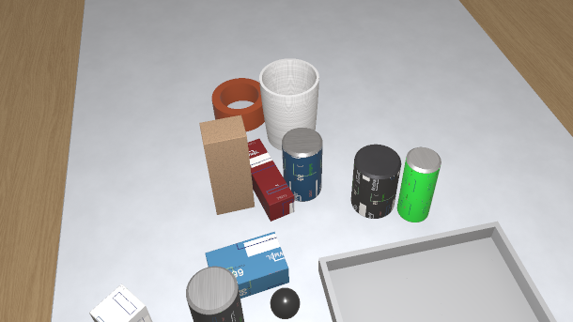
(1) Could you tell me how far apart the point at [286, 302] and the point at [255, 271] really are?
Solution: 6.5 cm.
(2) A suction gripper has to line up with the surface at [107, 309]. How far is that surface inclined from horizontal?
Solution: 0°.
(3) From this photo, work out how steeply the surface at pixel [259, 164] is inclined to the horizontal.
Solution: 0°.
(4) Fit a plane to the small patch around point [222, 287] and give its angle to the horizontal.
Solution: 0°.
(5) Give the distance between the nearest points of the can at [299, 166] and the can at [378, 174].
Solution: 5.3 cm.
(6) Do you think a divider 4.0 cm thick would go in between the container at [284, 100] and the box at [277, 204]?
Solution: No.
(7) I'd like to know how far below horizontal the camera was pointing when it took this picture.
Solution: 49°.
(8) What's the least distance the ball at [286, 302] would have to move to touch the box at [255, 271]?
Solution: 1.8 cm.
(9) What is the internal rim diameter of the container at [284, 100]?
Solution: 9.6 cm.
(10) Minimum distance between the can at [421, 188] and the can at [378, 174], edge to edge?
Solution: 0.5 cm.
